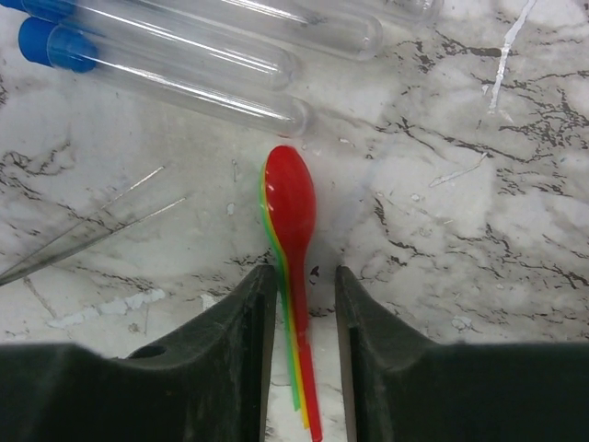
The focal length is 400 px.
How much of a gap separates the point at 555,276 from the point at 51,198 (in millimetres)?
187

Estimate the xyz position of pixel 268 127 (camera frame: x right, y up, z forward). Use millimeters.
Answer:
(-8, 30, 129)

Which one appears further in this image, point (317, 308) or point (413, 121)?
point (317, 308)

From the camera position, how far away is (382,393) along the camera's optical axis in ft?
0.16

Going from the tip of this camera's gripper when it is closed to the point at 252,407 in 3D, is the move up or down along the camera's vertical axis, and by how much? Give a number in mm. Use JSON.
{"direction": "down", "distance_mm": 26}

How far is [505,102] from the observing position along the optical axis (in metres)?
0.12

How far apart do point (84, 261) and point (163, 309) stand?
0.04m

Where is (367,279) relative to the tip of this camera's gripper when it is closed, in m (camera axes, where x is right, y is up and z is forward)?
(0.024, -0.002, 0.000)

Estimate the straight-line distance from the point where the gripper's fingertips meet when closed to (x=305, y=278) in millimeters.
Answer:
4

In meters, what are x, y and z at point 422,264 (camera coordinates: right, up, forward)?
(0.047, -0.016, 0.144)

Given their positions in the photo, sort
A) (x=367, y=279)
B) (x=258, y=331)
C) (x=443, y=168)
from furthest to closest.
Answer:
(x=367, y=279), (x=443, y=168), (x=258, y=331)

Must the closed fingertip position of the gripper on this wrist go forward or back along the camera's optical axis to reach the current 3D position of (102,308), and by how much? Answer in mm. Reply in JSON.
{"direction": "forward", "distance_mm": 23}

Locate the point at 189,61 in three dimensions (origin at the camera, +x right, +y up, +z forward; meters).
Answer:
(-0.032, 0.049, 0.123)

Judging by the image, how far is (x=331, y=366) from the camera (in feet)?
0.56

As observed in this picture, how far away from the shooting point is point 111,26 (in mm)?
122

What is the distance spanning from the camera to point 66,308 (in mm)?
175

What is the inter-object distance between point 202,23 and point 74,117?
5.5 centimetres

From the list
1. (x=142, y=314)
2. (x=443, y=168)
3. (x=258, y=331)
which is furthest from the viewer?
(x=142, y=314)

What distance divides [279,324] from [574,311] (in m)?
0.12

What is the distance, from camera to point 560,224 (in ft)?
0.43

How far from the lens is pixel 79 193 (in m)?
0.15

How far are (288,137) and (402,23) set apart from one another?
0.155 ft

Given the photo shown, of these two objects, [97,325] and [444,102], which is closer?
[444,102]

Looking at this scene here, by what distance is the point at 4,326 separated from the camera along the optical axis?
184mm

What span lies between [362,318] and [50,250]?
0.13m

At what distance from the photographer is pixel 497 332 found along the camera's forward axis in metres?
0.15

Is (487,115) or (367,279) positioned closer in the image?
(487,115)
